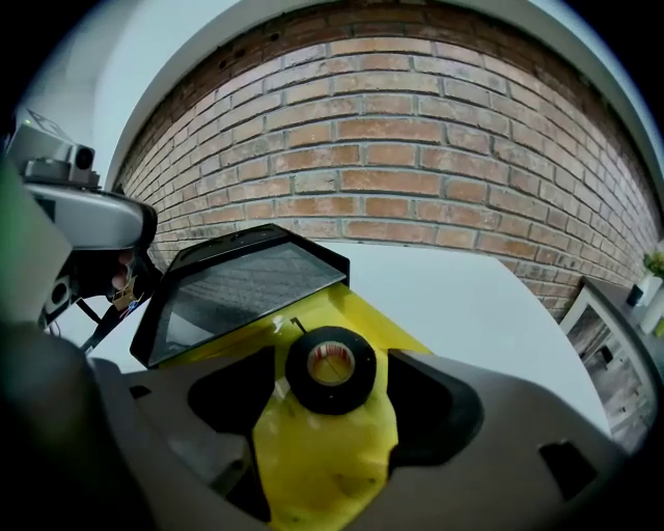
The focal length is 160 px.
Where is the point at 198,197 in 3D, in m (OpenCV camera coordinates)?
(-0.508, -0.277, 0.461)

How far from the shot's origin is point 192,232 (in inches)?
22.15

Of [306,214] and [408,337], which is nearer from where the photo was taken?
[408,337]

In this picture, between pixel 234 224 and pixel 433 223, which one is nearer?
pixel 433 223

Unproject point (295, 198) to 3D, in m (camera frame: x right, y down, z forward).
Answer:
(-0.097, -0.190, 0.389)

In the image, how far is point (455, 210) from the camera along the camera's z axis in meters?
0.298

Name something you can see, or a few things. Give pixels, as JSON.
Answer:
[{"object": "yellow box", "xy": [324, 473]}, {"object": "tape roll", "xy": [332, 396]}]

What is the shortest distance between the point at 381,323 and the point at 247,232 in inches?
11.00

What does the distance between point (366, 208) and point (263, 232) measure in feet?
0.790

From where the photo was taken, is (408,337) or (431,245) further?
(431,245)

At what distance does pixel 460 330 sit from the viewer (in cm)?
15.8

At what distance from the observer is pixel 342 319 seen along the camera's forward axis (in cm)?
17.8

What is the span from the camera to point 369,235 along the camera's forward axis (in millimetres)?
389

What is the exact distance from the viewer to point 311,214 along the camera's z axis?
0.399 m

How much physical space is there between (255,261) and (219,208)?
443 millimetres

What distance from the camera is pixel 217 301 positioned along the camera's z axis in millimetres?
130

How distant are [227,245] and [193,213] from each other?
0.527m

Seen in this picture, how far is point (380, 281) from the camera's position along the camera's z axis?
0.859ft
